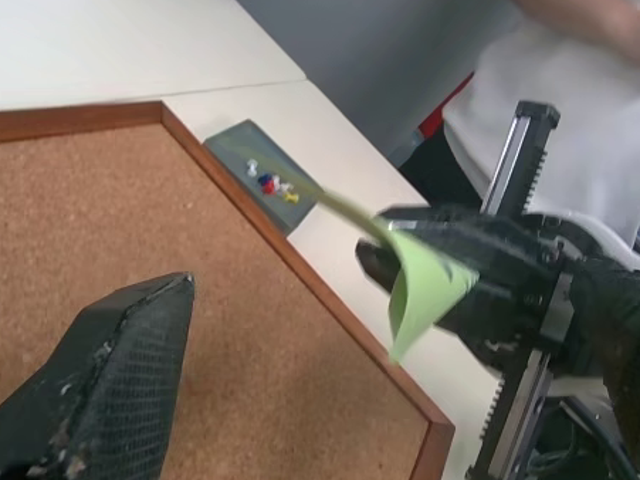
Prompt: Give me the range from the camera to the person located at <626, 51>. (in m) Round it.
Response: Estimated at 0.69 m.

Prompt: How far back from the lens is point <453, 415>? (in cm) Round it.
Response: Roughly 39 cm from the viewpoint.

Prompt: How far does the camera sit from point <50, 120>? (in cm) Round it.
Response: About 29 cm from the camera.

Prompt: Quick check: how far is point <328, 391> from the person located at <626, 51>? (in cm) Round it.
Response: Roughly 64 cm in a straight line.

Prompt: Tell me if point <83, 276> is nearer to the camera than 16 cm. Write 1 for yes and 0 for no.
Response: 0

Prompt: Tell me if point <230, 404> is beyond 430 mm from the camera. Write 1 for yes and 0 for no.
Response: 0

